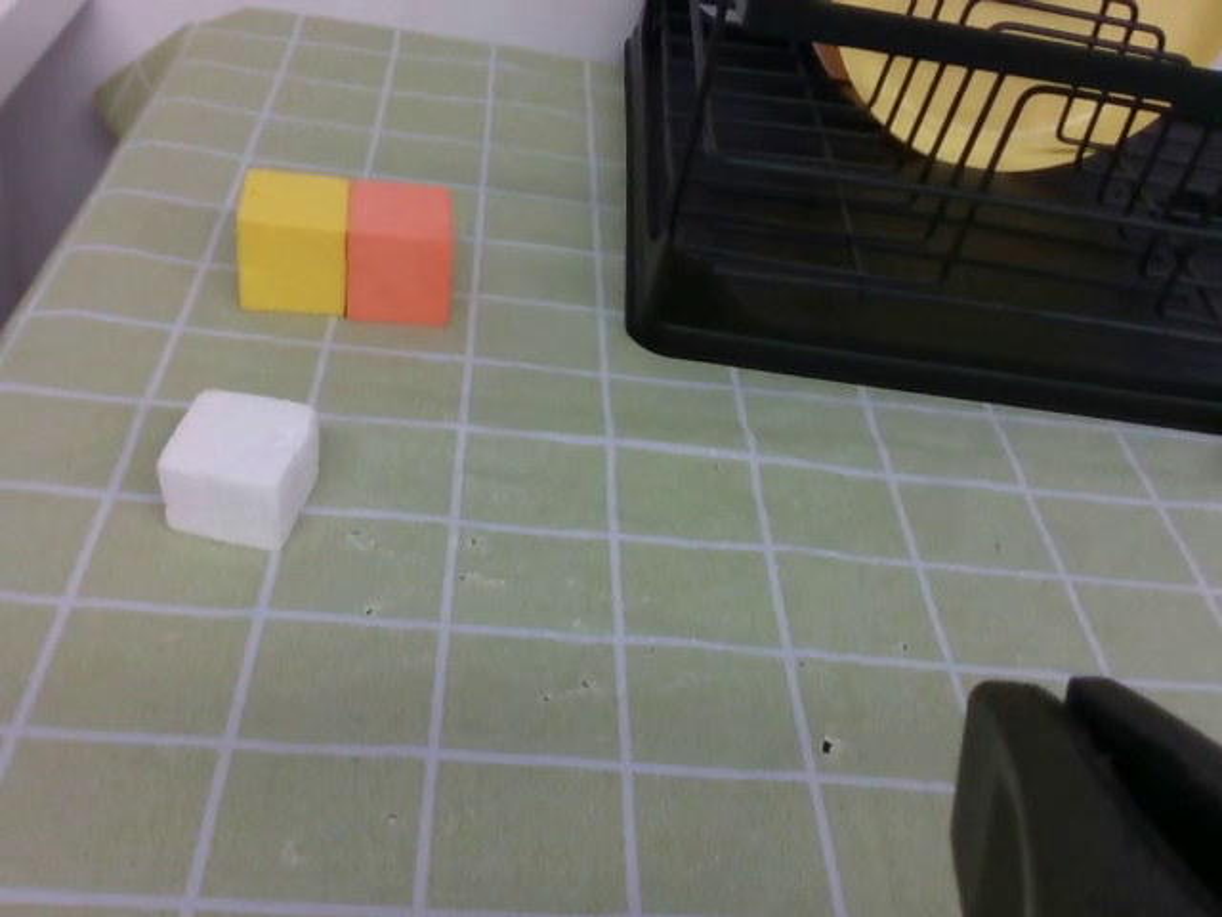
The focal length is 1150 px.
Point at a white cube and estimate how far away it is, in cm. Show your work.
Position in the image: (237, 469)
Edges: (163, 450), (314, 484)
Span in the image = sqrt((314 - 163)**2 + (484 - 450)**2) = 155 px
Physical span ~ 4.3 cm
Distance = focal length * physical span / span in the image = 1150 * 4.3 / 155 = 31.9 cm
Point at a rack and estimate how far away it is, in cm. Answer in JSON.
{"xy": [858, 342], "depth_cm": 42.5}
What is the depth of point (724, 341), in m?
0.426
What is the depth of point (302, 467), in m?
0.334
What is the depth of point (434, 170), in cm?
51.3
